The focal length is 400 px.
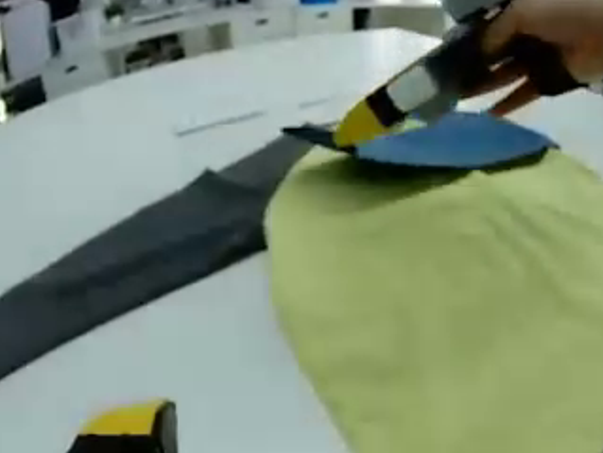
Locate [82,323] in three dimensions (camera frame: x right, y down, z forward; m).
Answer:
(-0.162, 0.065, 0.252)

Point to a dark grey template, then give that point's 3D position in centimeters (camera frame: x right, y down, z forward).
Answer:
[95, 274], at (-17.0, 3.6, 29.4)

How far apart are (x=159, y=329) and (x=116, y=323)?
0.123ft

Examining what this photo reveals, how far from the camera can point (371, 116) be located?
0.253m

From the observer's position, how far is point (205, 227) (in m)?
0.326

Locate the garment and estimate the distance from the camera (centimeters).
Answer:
(494, 291), 23.2 centimeters

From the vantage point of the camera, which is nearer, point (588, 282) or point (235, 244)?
point (588, 282)

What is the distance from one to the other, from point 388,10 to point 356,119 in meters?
3.566

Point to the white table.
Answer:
[68, 416]

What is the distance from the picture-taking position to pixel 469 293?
234 mm

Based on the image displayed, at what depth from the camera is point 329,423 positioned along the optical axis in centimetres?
17.9

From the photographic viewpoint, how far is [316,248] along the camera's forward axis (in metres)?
0.287

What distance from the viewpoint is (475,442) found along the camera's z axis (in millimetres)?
155

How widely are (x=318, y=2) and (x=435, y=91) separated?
261.0 cm

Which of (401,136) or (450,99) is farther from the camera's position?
(401,136)

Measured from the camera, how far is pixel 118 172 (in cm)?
44.9

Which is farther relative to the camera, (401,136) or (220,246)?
(401,136)

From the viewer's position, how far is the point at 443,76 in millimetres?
213

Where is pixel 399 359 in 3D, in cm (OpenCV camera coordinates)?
(5.1, 7.2, 20.3)

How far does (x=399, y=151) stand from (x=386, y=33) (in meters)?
0.882
